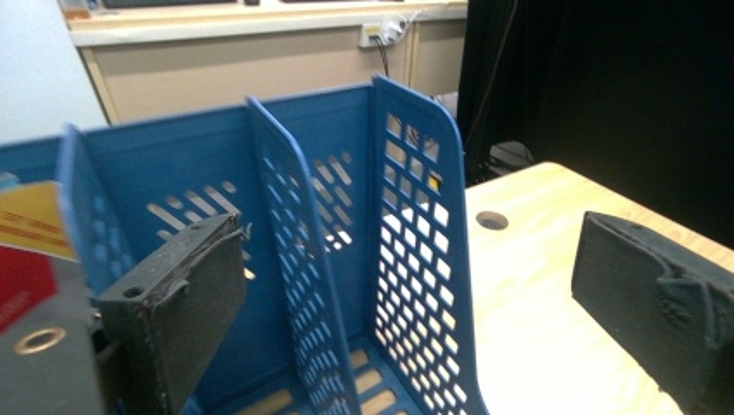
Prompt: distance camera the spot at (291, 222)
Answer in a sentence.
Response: The camera sees the spot at (291, 222) at a depth of 0.7 feet.

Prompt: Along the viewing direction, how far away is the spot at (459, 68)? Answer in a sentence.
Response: The spot at (459, 68) lies at roughly 6.1 feet from the camera.

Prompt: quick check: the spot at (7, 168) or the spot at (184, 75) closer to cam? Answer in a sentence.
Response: When the spot at (7, 168) and the spot at (184, 75) are compared by distance to the camera, the closer is the spot at (7, 168).

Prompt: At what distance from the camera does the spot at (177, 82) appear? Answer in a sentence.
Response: The estimated depth of the spot at (177, 82) from the camera is 4.2 feet.

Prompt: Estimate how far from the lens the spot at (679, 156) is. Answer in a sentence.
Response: The z-distance from the camera to the spot at (679, 156) is 3.7 feet.

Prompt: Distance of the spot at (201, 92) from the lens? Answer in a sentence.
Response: The spot at (201, 92) lies at roughly 4.4 feet from the camera.

